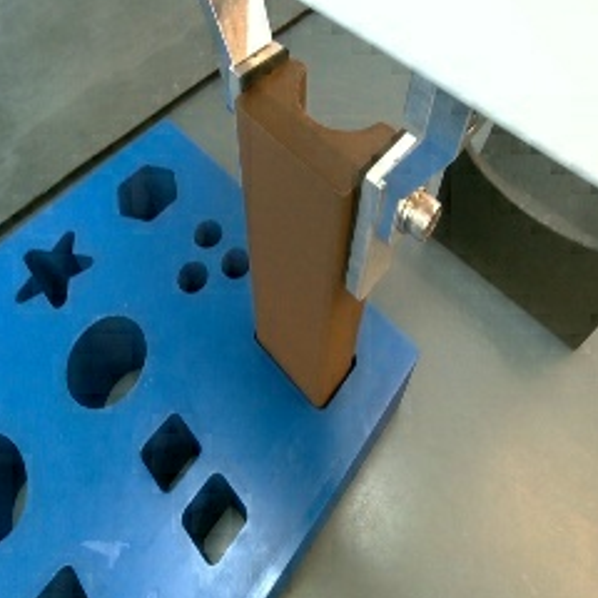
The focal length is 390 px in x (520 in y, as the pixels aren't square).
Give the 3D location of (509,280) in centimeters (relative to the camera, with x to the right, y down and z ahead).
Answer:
(14.9, -1.0, 28.0)

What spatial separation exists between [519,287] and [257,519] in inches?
8.55

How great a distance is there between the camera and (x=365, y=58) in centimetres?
42.4

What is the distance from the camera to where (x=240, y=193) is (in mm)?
261

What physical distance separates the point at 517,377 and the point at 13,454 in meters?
0.305

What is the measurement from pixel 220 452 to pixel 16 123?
0.938 feet

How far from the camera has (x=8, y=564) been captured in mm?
161

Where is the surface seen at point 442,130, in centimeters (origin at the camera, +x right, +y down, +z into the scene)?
(3.5, -3.1, 9.7)

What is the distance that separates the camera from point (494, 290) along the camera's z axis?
290 mm

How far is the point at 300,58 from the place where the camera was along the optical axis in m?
0.424

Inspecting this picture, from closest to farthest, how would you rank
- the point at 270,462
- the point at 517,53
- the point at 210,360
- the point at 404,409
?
the point at 517,53, the point at 270,462, the point at 210,360, the point at 404,409

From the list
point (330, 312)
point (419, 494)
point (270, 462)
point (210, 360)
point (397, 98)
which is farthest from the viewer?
point (397, 98)

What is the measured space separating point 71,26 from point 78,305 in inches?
8.78

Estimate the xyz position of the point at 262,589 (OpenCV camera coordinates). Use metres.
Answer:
(-0.015, 0.089, 0.158)

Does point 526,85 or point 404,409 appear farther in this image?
point 404,409

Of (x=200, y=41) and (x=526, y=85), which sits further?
(x=200, y=41)

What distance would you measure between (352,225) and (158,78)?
0.325 meters

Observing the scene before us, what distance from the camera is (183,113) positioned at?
38.0 centimetres

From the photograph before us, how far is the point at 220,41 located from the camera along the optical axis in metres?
0.129

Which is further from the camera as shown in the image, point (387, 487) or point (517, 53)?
point (387, 487)

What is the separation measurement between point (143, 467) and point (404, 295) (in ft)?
0.636

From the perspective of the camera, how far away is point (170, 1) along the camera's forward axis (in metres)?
0.374

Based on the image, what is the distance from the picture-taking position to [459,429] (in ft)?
0.797
